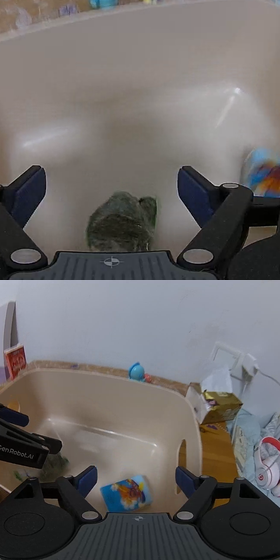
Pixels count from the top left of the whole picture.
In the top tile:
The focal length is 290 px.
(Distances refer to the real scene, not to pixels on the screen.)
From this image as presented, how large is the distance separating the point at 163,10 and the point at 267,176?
0.543 feet

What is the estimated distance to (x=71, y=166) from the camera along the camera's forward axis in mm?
256

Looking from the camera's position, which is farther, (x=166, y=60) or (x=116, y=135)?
(x=116, y=135)

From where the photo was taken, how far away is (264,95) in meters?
0.29

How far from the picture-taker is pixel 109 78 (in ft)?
0.80

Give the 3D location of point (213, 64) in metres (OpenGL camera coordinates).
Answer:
(0.075, 0.074, -0.281)

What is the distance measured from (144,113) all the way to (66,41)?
118 millimetres

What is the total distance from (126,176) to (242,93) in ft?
0.52

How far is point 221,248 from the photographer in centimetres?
6.9

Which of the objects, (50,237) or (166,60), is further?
(166,60)

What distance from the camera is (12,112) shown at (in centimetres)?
23.0

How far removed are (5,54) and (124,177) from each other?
0.468 ft

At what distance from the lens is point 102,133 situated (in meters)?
0.28

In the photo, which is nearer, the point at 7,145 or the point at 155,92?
the point at 7,145

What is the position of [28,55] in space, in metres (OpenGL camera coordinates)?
(-0.080, 0.060, -0.192)

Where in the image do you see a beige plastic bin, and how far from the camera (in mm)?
[152, 49], 235 mm

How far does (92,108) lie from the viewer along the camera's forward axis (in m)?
0.27

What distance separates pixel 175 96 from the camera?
29.7cm
